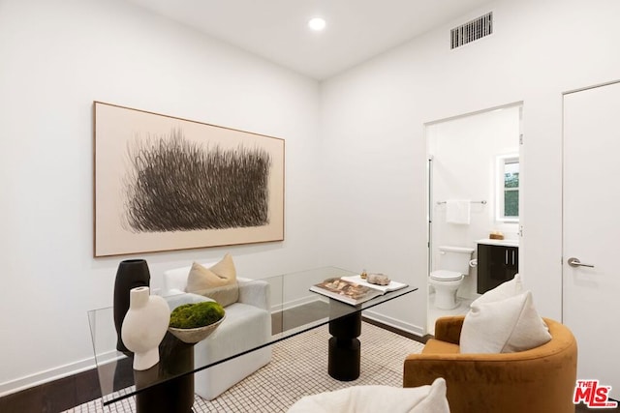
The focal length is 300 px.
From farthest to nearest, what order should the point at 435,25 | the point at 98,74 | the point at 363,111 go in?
the point at 363,111
the point at 435,25
the point at 98,74

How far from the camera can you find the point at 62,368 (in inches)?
88.9

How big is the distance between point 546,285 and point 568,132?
1.13 meters

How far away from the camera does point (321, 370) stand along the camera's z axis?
7.74 ft

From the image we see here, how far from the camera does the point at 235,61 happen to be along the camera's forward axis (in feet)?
10.6

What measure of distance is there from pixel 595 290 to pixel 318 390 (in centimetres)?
201

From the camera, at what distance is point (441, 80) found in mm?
2875

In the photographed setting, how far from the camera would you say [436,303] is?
12.7 feet

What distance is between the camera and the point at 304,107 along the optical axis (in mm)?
3936

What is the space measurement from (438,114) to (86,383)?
3.68 meters

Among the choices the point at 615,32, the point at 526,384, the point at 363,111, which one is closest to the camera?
the point at 526,384

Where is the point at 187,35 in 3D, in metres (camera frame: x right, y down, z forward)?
(-1.17, -1.64, 2.87)

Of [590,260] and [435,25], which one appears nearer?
[590,260]

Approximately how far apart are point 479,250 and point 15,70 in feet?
15.9

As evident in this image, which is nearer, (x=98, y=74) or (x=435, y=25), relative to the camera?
(x=98, y=74)

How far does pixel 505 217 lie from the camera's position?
158 inches

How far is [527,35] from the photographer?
7.62ft

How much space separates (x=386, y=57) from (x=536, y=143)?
5.91 ft

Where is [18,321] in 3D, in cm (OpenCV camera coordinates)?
(-204, 81, 210)

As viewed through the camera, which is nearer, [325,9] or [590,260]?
[590,260]

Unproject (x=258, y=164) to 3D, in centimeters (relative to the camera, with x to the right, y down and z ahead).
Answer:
(-58, -47, 338)

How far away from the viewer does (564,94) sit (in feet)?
7.07

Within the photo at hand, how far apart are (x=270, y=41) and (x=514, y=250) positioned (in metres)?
3.66
